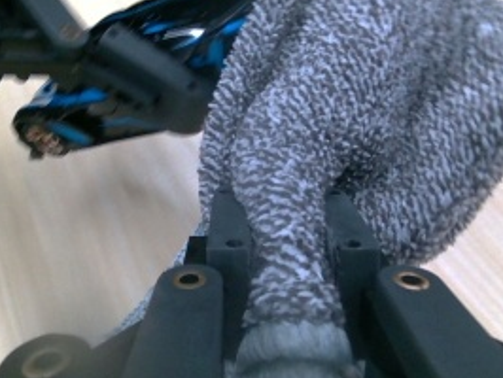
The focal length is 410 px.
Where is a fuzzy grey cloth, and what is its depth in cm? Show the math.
Location: (399, 82)
Endpoints: (215, 95), (437, 252)
Apparent size = √((437 - 215)² + (252 - 95)²) = 272 px
Physical size ≈ 6.5 cm
Depth = focal length × physical size / apparent size = 410 × 6.5 / 272 = 9.8 cm
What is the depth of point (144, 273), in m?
0.223
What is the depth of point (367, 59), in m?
0.088
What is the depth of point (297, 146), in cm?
9.1
